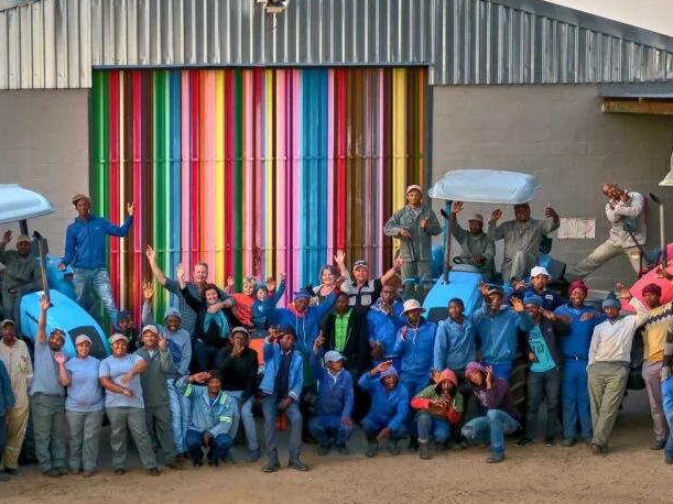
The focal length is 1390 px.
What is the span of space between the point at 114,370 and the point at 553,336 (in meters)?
4.63

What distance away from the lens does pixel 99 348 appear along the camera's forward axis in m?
14.3

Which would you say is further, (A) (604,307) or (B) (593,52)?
(B) (593,52)

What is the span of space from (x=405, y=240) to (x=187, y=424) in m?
3.86

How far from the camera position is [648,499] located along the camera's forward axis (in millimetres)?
12649

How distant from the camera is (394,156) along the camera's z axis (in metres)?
20.4

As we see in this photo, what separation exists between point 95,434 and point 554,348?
4852 mm

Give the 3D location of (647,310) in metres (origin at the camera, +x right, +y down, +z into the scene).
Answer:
(3.23, 0.61, 14.52)

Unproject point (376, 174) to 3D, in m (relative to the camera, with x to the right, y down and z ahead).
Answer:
(0.58, -1.14, 20.39)

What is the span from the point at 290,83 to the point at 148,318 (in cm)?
576

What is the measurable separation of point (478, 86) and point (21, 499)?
992cm

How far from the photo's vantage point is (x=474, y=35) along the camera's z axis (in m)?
19.9

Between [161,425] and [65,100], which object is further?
[65,100]

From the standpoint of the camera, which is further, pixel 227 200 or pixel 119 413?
pixel 227 200

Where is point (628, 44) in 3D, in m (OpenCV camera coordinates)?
(4.19, -2.98, 20.00)

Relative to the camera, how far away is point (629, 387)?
14903 millimetres

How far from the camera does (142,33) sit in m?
19.5

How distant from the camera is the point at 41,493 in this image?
42.5 ft

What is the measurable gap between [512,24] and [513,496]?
9121 millimetres

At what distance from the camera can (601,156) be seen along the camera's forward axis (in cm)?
2005

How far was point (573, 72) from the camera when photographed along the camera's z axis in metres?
20.0
